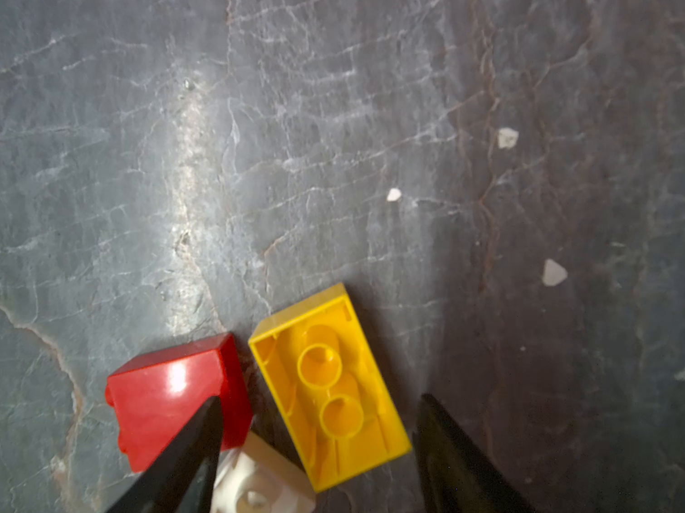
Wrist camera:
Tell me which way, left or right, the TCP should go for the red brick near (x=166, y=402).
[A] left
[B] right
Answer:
A
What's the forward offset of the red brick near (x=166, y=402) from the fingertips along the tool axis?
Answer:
6mm
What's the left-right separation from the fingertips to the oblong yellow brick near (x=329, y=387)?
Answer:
5mm right
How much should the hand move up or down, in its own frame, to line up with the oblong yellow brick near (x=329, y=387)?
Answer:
11mm up
